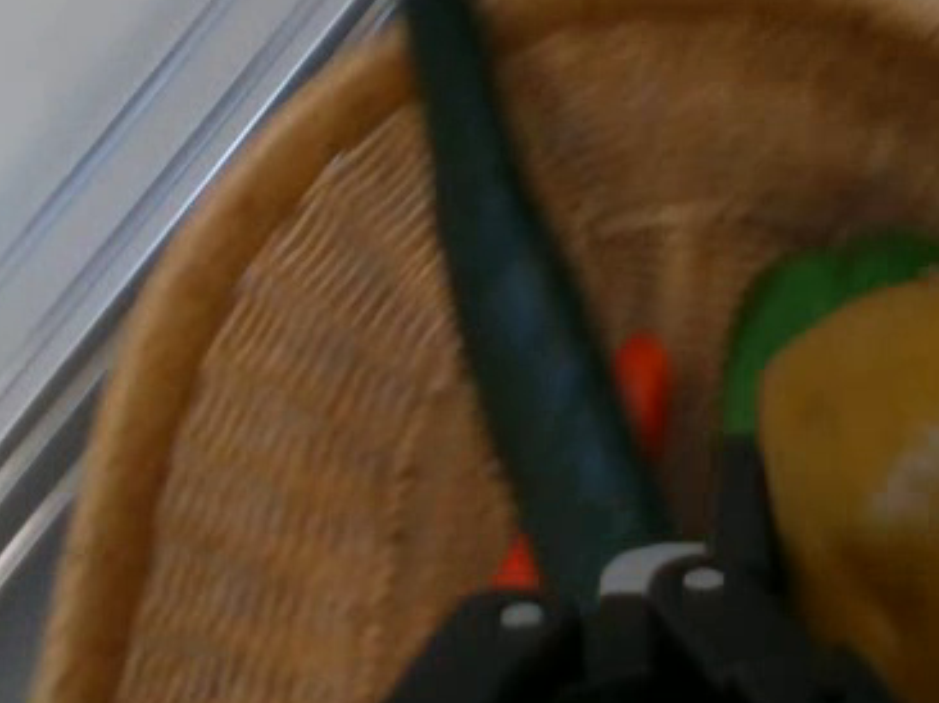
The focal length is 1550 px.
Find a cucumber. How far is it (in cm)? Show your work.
Position in the image: (529, 327)
Edge pixels: (452, 306), (567, 264)
Size in the image = sqrt((567 - 452)^2 + (306 - 264)^2) = 122 px
Physical size: about 3.1 cm
Depth = focal length * physical size / size in the image = 1550 * 3.1 / 122 = 39.4 cm
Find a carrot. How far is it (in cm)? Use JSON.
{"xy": [647, 386], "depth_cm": 40.1}
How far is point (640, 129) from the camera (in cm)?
42.6
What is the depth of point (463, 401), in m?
0.437
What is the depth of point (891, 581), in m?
0.147
